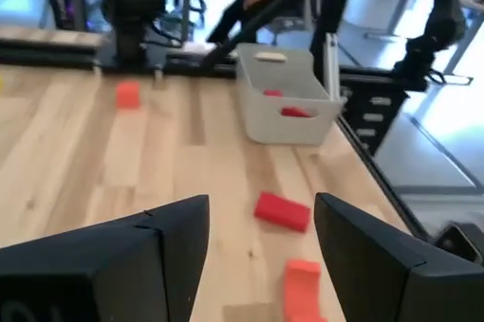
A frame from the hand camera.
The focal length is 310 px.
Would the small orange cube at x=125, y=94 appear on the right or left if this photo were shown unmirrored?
Left.
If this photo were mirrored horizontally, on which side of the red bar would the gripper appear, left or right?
Right.
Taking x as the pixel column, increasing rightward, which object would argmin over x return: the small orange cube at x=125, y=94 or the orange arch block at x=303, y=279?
The small orange cube.
